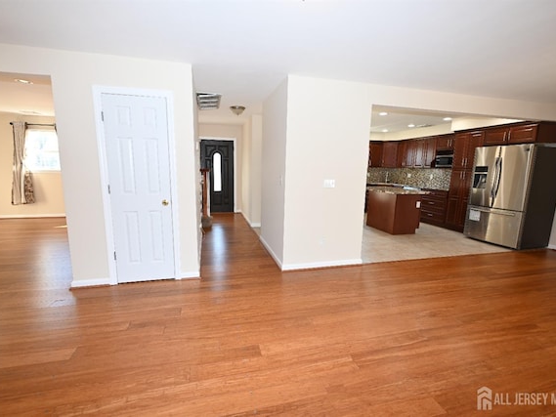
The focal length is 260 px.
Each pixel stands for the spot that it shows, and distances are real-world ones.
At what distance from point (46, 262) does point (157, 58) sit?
3.32 meters

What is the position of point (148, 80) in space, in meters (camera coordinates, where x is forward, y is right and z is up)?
(2.76, -1.44, 1.41)

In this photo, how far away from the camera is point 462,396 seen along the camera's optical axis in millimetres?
1679

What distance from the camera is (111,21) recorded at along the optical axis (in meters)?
2.00

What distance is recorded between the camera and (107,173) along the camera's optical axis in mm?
2787

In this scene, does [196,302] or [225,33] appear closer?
[225,33]

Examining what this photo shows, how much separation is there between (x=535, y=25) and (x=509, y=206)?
12.5 feet

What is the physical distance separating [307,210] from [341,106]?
57.0 inches

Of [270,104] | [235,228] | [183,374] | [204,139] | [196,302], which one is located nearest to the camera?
[183,374]

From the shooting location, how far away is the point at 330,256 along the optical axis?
12.4 ft

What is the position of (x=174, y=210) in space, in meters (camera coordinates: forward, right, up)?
(3.06, -1.26, -0.02)

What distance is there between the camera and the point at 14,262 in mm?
3560

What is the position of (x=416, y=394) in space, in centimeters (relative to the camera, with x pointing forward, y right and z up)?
(168, 88, -119)

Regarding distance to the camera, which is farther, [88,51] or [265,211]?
[265,211]

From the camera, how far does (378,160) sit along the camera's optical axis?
8.62 meters

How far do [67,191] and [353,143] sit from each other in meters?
3.52

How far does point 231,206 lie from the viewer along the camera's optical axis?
780cm

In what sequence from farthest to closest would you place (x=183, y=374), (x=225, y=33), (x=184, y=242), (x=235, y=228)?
(x=235, y=228), (x=184, y=242), (x=225, y=33), (x=183, y=374)

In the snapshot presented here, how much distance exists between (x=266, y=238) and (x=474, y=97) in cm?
393

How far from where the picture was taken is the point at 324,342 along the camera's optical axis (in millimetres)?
2131

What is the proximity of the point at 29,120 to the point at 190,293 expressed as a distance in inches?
274

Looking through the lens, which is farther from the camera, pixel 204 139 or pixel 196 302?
pixel 204 139

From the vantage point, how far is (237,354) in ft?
6.41
